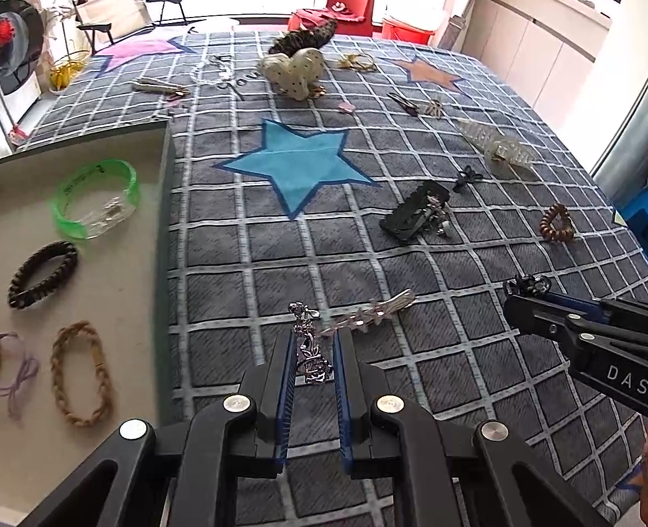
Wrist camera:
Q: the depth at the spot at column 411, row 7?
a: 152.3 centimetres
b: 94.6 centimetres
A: a
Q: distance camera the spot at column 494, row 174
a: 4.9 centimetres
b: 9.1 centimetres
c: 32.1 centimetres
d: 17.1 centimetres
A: c
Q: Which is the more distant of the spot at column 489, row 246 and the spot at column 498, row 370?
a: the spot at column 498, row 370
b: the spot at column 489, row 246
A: b
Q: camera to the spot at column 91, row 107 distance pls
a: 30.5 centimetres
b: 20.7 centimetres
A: a
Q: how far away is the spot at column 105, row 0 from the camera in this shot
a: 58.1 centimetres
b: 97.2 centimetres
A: b
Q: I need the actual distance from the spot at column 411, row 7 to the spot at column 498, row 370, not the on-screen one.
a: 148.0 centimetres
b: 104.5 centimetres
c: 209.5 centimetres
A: c
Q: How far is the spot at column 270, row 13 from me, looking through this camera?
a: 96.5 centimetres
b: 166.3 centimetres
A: b
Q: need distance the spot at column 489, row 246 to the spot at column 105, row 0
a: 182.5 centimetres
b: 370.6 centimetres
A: a
